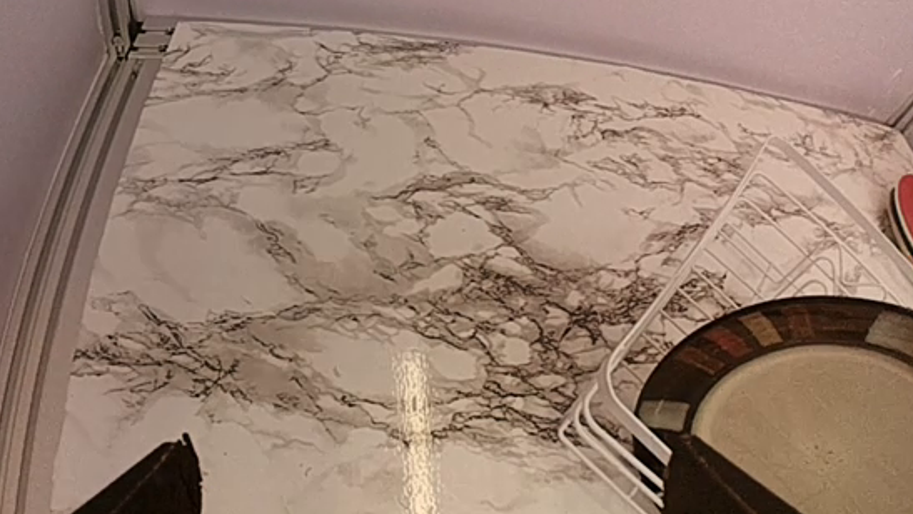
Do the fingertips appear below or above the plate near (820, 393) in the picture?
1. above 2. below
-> 2
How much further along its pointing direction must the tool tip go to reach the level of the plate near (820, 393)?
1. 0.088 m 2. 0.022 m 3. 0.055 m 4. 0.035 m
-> 1
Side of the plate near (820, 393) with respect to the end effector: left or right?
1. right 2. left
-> 1
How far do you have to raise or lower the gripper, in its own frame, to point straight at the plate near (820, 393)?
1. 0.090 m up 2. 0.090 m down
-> 2
